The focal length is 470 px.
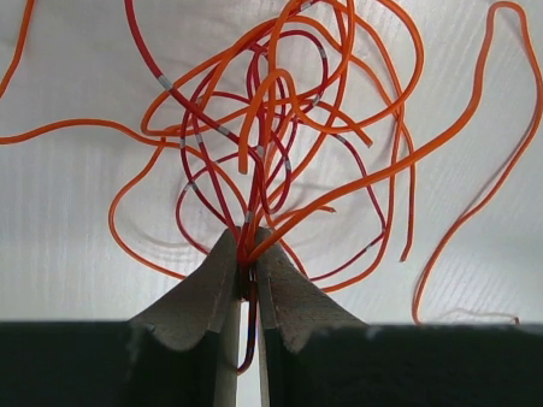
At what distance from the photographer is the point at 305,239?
209 mm

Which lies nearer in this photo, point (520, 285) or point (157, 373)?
point (157, 373)

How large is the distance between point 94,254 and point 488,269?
187 millimetres

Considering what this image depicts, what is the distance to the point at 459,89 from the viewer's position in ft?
0.601

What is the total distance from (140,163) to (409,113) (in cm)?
10.6

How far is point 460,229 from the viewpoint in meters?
0.221

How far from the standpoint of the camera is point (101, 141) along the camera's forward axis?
16.8 centimetres

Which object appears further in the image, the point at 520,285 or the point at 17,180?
the point at 520,285

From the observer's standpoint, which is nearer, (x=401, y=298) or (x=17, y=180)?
(x=17, y=180)

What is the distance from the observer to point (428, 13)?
0.542ft

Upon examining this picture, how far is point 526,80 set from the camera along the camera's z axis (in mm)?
186

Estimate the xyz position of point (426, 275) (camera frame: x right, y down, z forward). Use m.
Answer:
(0.074, 0.035, 0.233)

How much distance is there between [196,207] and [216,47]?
64 millimetres

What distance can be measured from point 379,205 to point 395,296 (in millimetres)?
57

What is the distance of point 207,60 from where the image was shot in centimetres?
15.9

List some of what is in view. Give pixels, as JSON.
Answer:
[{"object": "cables", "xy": [263, 122]}]

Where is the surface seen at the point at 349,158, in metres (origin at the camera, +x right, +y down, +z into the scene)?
(0.030, -0.018, 0.189)

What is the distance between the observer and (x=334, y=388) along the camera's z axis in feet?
0.111
